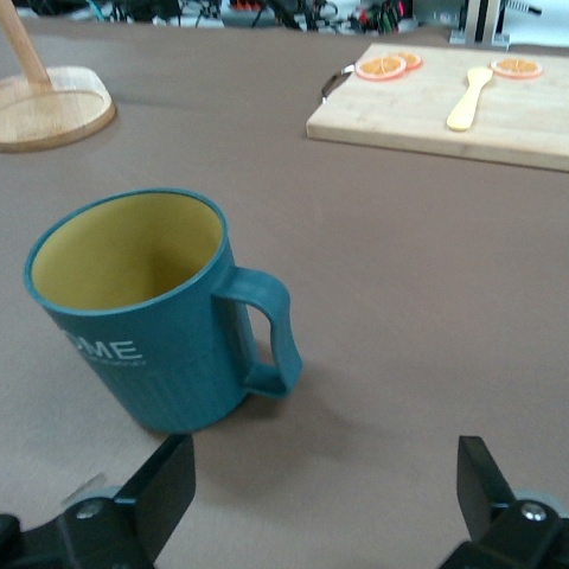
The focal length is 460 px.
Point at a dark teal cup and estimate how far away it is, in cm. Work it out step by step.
Position in the image: (135, 273)
Opposite edges: (87, 205), (245, 396)
Span in pixels = sqrt((245 - 87)**2 + (396 - 205)**2) = 248 px
Real span ~ 12.0 cm
Distance from the camera = focal length * real span / span in pixels = 460 * 12.0 / 248 = 22.3 cm
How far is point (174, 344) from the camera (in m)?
0.188
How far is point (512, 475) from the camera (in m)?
0.215
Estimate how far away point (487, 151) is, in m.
0.410
